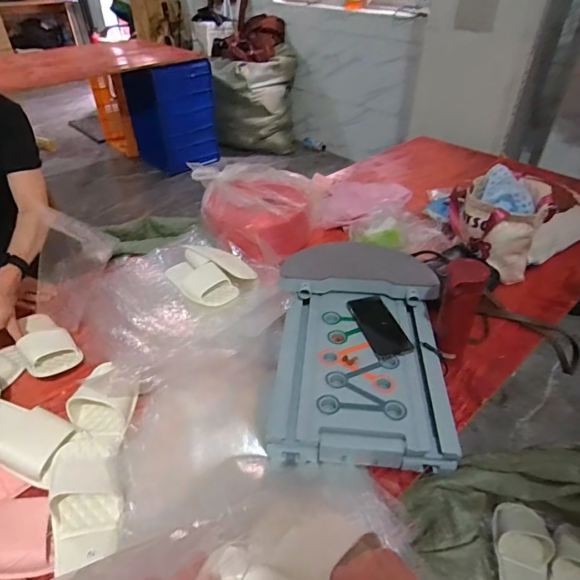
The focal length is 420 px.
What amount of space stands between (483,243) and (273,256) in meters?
0.550

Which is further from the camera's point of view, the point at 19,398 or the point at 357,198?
the point at 357,198

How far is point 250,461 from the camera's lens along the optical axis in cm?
69.1

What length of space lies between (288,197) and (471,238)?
52.3 cm

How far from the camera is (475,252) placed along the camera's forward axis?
110.5 cm

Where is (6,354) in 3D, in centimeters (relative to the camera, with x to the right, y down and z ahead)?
(-58.6, 13.3, 87.2)

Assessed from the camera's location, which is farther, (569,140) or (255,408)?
(569,140)

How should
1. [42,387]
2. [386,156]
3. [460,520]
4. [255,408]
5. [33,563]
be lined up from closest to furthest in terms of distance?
1. [33,563]
2. [255,408]
3. [42,387]
4. [460,520]
5. [386,156]

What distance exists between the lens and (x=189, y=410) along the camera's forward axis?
696 mm

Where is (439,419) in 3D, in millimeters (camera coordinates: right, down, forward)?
(251, 218, 706)

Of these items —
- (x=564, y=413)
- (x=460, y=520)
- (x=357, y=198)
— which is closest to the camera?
(x=460, y=520)

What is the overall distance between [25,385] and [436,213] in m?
1.235

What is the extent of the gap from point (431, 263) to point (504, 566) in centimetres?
70.7

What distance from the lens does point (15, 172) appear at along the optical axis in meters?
1.054

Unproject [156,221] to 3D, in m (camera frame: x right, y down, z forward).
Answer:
(-0.516, -0.264, 1.632)

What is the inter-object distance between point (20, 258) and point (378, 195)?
1051mm

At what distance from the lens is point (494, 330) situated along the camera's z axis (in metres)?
1.002

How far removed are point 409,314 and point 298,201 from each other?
49.4 cm

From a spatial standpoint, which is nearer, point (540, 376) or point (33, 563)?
point (33, 563)

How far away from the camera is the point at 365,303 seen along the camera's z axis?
0.915 meters

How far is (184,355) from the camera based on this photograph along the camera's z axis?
0.743 metres

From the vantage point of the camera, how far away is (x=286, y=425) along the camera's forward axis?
690 mm

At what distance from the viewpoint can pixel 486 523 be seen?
0.992 metres
